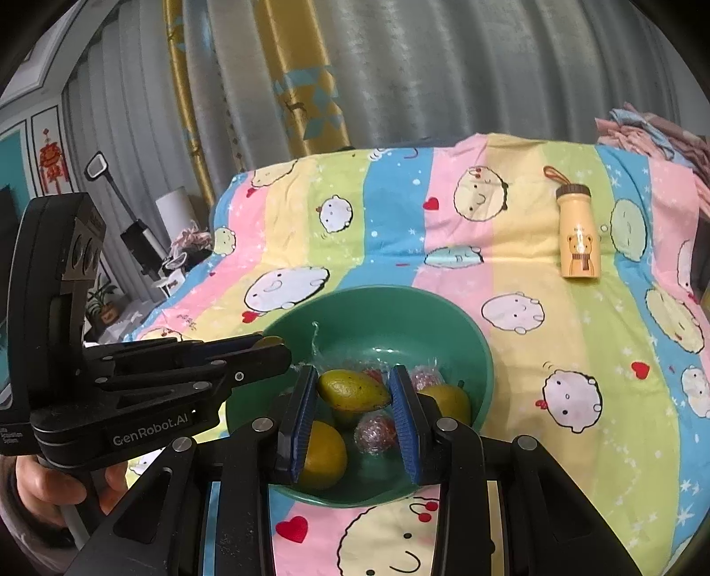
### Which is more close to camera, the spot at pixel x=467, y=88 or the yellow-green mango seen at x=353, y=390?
the yellow-green mango seen at x=353, y=390

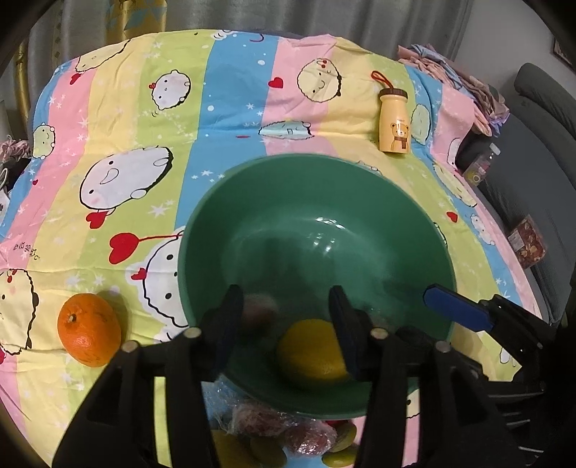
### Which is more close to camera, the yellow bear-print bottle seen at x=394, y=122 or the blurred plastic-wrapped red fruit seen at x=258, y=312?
the blurred plastic-wrapped red fruit

